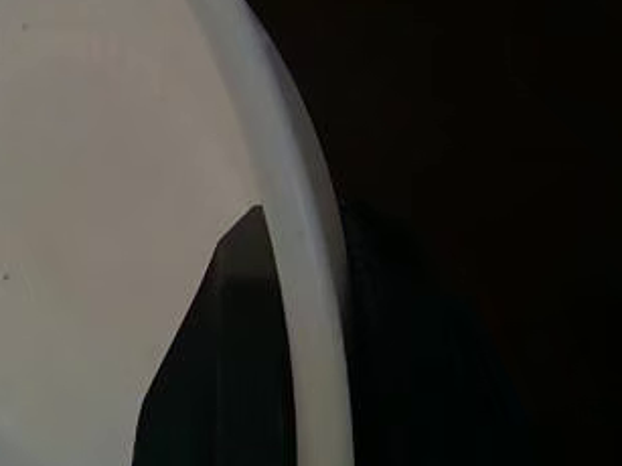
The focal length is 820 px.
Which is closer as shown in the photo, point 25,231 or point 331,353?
point 331,353

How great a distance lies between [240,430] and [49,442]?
9.1 centimetres

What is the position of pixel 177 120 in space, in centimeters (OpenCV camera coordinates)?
(-2.0, -1.7, 12.2)

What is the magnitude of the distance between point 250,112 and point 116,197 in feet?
0.227

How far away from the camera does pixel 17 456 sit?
0.489ft

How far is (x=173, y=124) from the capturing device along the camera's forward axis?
12.3 centimetres

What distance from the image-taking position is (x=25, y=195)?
144mm

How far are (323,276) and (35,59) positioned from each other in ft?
0.291

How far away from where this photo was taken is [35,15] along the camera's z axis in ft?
0.427

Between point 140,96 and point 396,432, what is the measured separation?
0.246 feet

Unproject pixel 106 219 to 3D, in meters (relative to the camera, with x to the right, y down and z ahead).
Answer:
(-0.034, -0.002, 0.134)

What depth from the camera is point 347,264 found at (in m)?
0.076

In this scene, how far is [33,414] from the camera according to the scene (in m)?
0.148

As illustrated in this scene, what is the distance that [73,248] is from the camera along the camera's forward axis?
140 millimetres

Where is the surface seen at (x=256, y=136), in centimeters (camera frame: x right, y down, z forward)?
(-0.5, -0.8, 6.9)

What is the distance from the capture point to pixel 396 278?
7.7cm

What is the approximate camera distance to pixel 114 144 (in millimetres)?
130

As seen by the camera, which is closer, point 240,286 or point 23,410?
point 240,286

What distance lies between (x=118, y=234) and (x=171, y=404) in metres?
0.066

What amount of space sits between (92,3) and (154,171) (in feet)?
0.093
